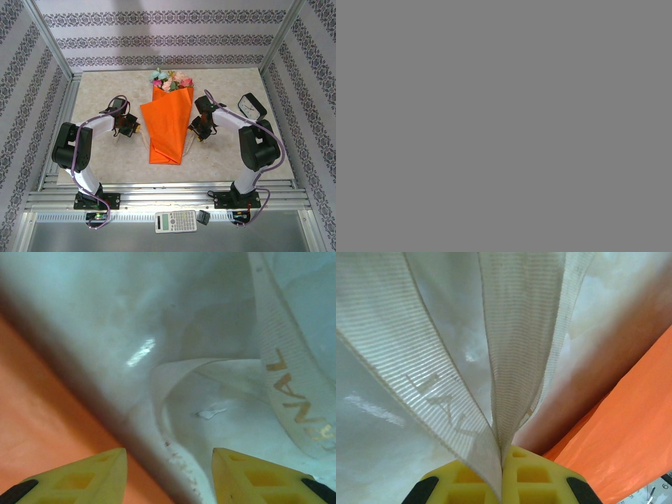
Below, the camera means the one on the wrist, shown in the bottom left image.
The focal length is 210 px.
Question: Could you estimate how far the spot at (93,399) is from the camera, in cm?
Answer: About 13.1 centimetres

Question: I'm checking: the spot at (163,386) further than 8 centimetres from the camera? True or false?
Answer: True

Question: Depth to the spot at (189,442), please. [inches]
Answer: About 5.1 inches

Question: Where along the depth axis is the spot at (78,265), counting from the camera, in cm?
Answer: About 8.7 centimetres

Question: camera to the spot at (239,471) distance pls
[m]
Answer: About 0.068 metres

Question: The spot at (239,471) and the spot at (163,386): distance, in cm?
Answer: About 5.7 centimetres

